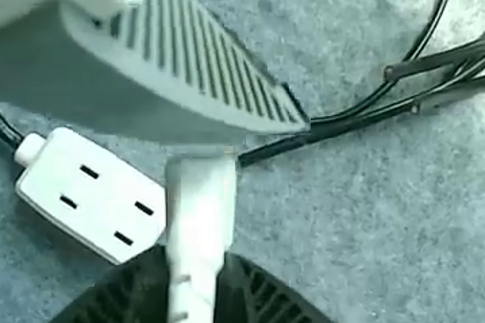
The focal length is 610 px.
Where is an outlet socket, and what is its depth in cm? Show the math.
Location: (88, 189)
Edges: (34, 157), (157, 238)
Size in the image = sqrt((157 - 34)**2 + (238 - 157)**2) = 147 px
Real size ~ 4.8 cm
Distance = focal length * real size / size in the image = 610 * 4.8 / 147 = 19.9 cm
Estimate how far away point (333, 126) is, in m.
0.222
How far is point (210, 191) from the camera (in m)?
0.128
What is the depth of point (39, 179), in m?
0.200
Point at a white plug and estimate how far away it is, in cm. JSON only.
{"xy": [196, 226], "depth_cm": 12.3}
